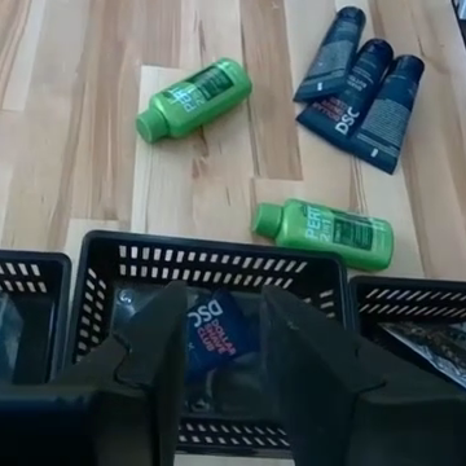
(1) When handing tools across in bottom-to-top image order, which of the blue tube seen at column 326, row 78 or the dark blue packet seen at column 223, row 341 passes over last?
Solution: The blue tube
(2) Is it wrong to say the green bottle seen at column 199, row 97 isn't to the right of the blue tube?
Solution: No
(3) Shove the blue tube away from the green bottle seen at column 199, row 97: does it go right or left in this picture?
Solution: Right
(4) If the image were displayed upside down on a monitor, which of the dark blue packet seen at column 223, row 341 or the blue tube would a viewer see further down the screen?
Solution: The blue tube
